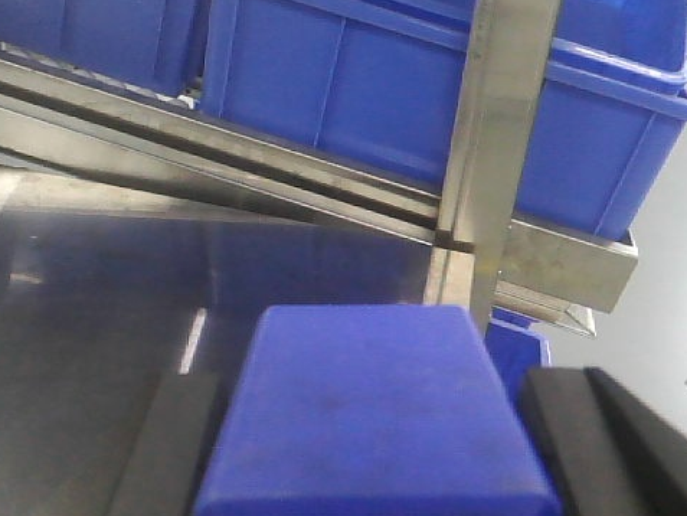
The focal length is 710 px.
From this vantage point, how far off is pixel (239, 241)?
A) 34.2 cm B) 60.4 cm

B) 60.4 cm

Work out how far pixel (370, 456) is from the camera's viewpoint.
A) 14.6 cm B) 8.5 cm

B) 8.5 cm

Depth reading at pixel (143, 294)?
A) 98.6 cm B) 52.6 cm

B) 52.6 cm

